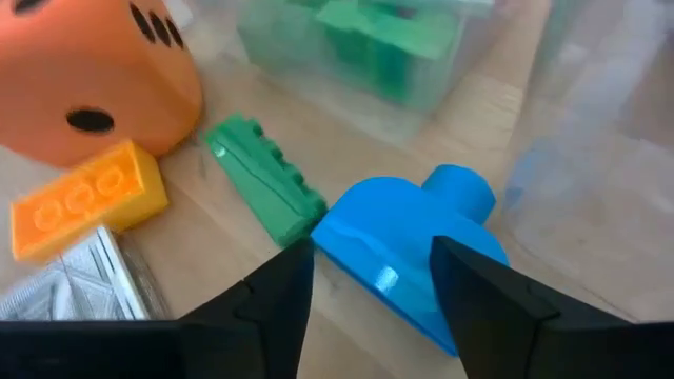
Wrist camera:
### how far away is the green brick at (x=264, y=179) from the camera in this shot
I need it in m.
About 0.128 m

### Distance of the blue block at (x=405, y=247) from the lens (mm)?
About 110 mm

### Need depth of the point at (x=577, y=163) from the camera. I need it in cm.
About 14.3 cm

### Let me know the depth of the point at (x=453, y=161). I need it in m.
About 0.153 m

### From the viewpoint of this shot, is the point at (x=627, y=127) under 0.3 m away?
Yes

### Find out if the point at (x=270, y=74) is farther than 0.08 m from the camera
Yes

